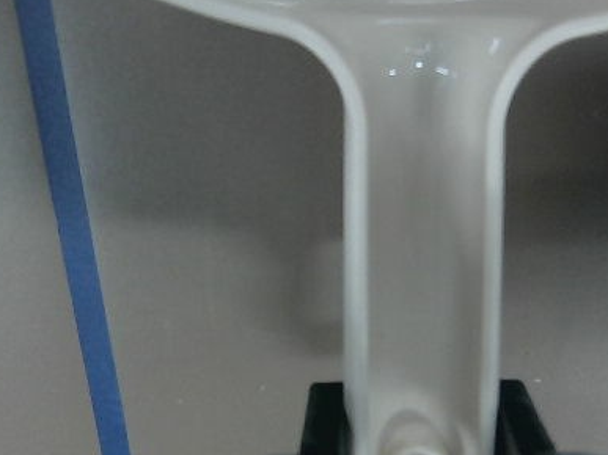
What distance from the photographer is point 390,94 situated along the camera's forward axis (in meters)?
0.156

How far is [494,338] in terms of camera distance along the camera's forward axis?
5.77 inches

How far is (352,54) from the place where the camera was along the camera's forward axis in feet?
0.497

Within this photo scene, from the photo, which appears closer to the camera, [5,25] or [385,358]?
[385,358]

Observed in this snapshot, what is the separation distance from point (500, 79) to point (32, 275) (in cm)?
15.6

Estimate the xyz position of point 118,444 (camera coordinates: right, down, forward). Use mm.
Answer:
(-61, 72, 249)

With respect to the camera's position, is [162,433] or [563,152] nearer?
[563,152]

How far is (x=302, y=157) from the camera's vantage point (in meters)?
0.212

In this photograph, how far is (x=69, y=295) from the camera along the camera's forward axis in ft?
0.760

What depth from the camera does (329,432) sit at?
13.2 cm

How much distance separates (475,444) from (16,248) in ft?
0.489

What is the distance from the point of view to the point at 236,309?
0.229 m

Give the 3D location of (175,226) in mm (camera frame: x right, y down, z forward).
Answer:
(-38, 0, 222)

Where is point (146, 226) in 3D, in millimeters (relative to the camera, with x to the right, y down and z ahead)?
(-46, 0, 222)

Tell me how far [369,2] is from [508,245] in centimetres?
8.3

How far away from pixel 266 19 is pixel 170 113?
0.074 metres

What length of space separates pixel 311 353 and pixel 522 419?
106mm

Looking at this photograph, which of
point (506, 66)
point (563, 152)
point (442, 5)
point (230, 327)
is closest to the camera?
point (506, 66)

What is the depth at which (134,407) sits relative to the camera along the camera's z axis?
9.59 inches

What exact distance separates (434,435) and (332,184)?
8.4 cm

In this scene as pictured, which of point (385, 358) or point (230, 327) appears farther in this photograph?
point (230, 327)

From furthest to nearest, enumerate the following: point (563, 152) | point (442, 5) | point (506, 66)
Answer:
point (563, 152)
point (442, 5)
point (506, 66)

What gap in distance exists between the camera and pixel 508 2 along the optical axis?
0.183 meters
